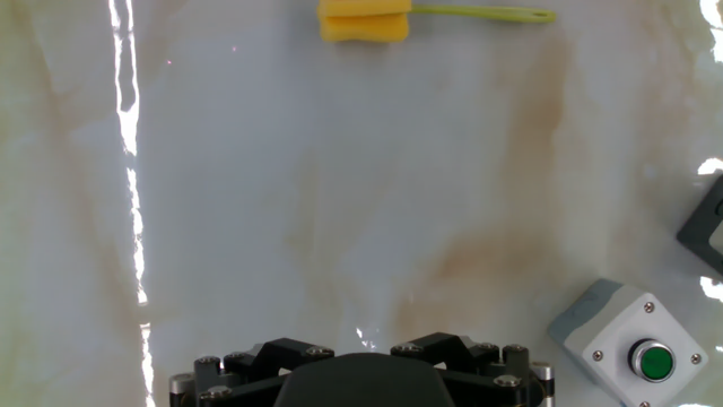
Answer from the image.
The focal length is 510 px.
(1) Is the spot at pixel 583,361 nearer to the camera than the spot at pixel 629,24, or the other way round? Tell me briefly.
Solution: The spot at pixel 583,361, I think.
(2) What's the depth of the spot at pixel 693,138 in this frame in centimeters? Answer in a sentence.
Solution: That's 44.8cm.
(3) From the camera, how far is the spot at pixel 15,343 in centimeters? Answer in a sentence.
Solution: Its depth is about 44.0cm.
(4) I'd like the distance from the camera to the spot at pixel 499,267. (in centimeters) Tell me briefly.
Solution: 44.7cm, roughly.
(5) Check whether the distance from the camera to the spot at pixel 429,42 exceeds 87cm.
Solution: no
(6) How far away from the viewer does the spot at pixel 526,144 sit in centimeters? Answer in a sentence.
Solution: I'd estimate 44.5cm.
